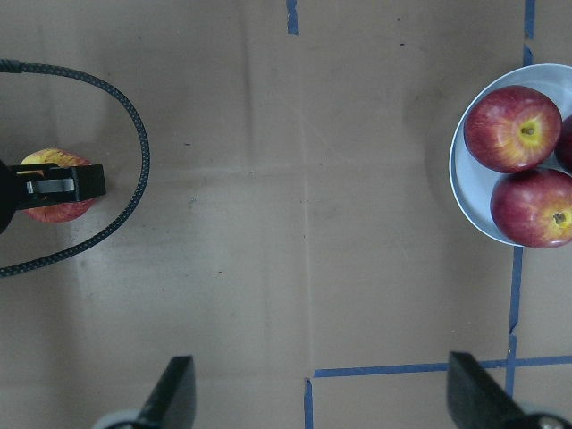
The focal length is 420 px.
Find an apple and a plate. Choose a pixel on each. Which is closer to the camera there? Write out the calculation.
Apple: at (511, 130), depth ≈ 36.0 cm
Plate: at (474, 182), depth ≈ 43.3 cm
Comparison: 36.0 < 43.3
Answer: apple
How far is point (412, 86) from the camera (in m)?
0.420
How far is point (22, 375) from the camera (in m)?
0.477
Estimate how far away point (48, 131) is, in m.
0.426
